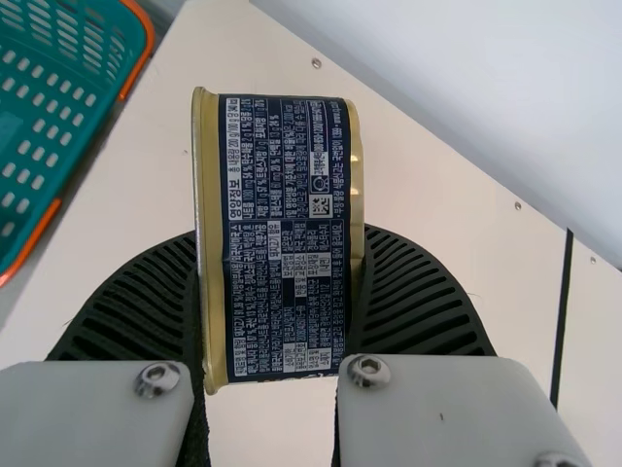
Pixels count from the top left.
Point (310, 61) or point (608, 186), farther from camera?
point (608, 186)
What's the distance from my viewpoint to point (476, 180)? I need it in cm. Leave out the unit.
64.7
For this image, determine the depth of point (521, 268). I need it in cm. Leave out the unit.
66.4
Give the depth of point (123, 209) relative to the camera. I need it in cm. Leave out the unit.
37.3
